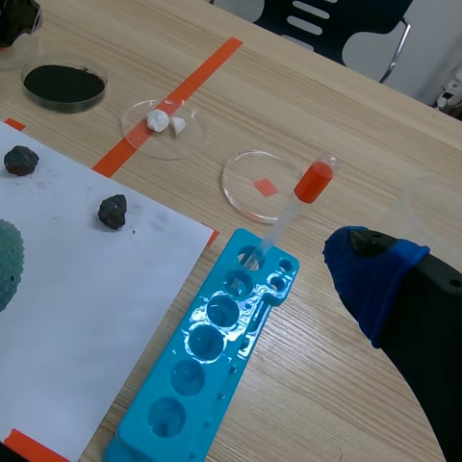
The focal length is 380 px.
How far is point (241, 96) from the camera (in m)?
0.463
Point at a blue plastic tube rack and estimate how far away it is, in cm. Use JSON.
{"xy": [235, 337], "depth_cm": 21.8}
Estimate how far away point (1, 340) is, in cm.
25.7
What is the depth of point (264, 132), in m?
0.434
